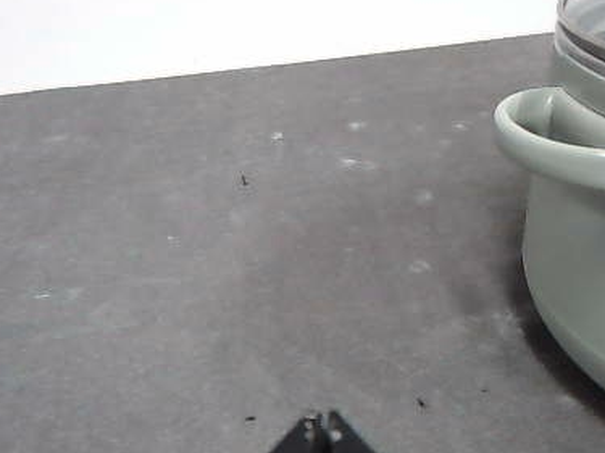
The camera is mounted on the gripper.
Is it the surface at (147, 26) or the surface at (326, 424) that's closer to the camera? The surface at (326, 424).
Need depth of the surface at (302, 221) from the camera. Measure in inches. 18.1 inches.
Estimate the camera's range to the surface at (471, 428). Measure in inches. 11.4 inches.
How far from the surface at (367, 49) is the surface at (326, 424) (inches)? 27.7 inches.
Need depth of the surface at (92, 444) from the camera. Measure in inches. 11.9 inches.
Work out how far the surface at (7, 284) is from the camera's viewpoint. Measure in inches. 16.7 inches.
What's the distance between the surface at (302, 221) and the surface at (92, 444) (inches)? 8.0 inches.
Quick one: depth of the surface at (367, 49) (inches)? 30.9 inches.
